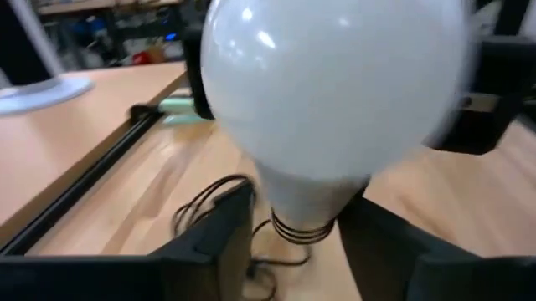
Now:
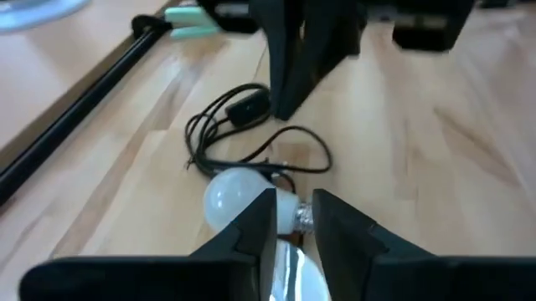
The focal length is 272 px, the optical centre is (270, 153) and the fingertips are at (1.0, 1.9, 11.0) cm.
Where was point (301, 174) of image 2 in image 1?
[280, 267]
